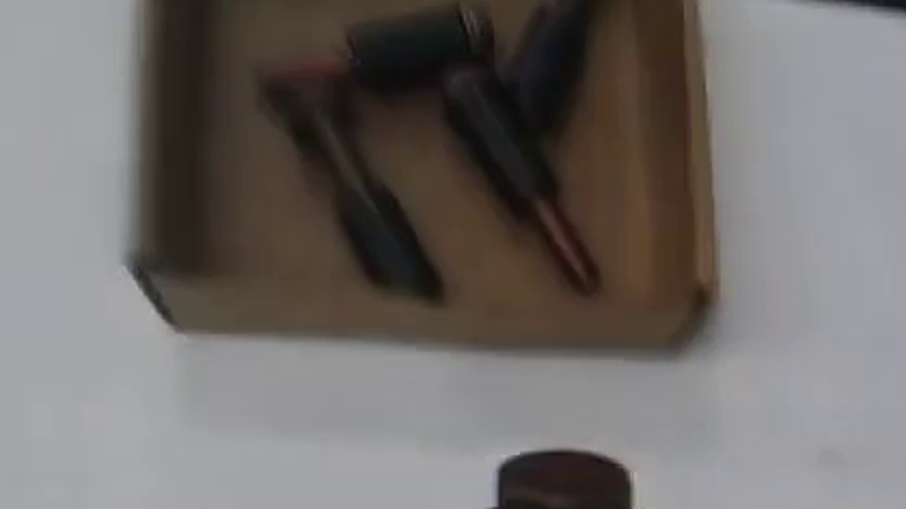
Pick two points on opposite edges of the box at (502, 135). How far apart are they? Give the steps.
True span: about 15.7 cm
Endpoints: (136, 135), (708, 135)
Apparent span = 708 - 136 = 572 px
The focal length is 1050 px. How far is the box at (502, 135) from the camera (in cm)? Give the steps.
Distance from the camera = focal length * true span / apparent span = 1050 * 15.7 / 572 = 28.8 cm
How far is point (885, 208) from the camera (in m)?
0.36
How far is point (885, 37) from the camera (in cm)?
38.0
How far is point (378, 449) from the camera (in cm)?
30.4
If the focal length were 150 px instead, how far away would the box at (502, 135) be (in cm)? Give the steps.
Distance from the camera = focal length * true span / apparent span = 150 * 15.7 / 572 = 4.1 cm
